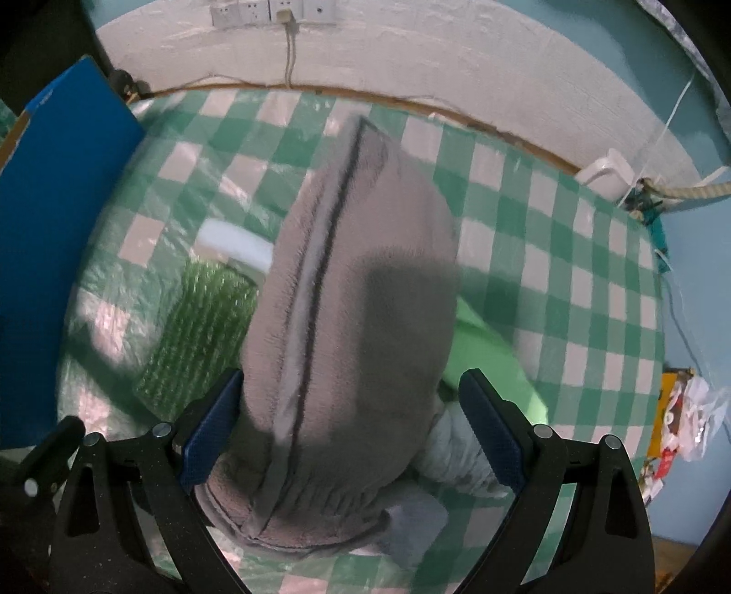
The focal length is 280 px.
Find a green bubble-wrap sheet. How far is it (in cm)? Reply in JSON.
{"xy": [201, 325], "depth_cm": 15.3}
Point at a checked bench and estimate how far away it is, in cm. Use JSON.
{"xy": [548, 256], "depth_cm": 19.7}
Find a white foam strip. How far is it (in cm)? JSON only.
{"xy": [235, 242], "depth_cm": 16.6}
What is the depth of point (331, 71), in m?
0.591
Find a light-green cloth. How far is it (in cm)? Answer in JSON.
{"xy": [489, 352], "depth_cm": 17.8}
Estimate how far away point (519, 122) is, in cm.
59.7
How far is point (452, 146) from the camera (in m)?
0.192
